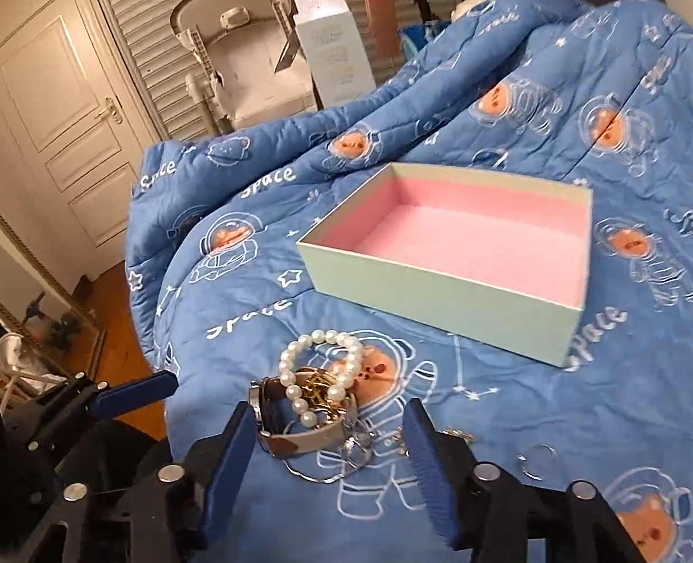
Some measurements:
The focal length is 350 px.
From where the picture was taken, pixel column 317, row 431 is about 16.4cm away.
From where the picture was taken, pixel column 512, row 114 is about 33.8cm away.
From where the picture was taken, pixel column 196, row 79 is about 110.5cm away.
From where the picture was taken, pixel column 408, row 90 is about 39.7cm away.
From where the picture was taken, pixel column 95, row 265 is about 195.6cm away.
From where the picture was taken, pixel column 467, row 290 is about 18.2cm away.
